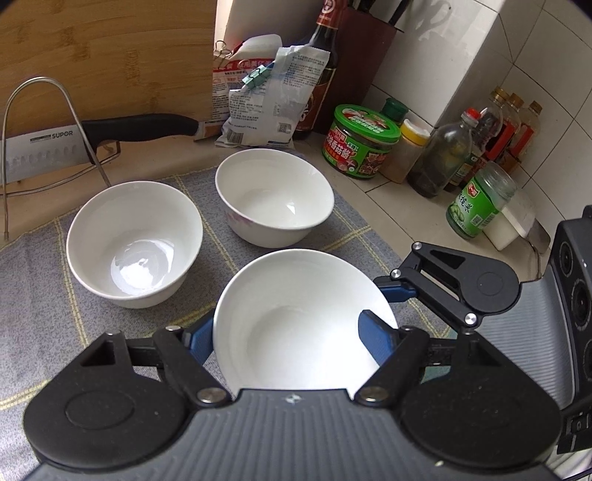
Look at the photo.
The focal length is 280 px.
Operator: How much is the distance from the wooden cutting board at pixel (103, 56) to the desk at pixel (388, 207) (centimeters)? Round it.
Robot: 40 centimeters
Operator: How far back from the lens is the green-lidded jar at pixel (360, 141) (centimeters)? Round it.
Robot: 34 centimeters
Operator: The knife at pixel (137, 128) or the desk at pixel (388, 207), which one's closer?
Robot: the knife
Operator: Tell me which of the dark sauce bottle at pixel (326, 45) and the wooden cutting board at pixel (103, 56) sits nearer to the lens.
Robot: the wooden cutting board
Operator: What's the distance to the board stand clipped packets at pixel (259, 100) from the camera position (centimeters)? Round it.
Robot: 31 centimeters
Operator: I wonder if pixel (314, 86) is further away from the camera than pixel (423, 158).
Robot: nope
Operator: Distance of the board stand clipped packets at pixel (259, 100) relative to the green-lidded jar at pixel (360, 141) (centimeters)? Round it.
Robot: 14 centimeters
Operator: Is pixel (478, 234) nearer the camera than pixel (171, 160), or is it the reverse?
Robot: pixel (171, 160)
